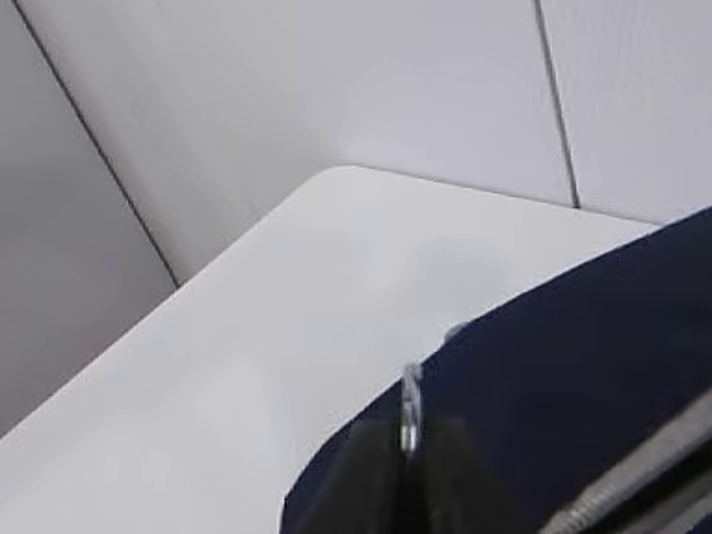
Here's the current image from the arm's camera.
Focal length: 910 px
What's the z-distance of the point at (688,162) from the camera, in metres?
0.558

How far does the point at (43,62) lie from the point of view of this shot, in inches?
40.5

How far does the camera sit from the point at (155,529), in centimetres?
53.8

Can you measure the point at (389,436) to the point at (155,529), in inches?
18.2

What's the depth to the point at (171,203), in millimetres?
1098

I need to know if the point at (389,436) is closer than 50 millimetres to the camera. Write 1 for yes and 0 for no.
0

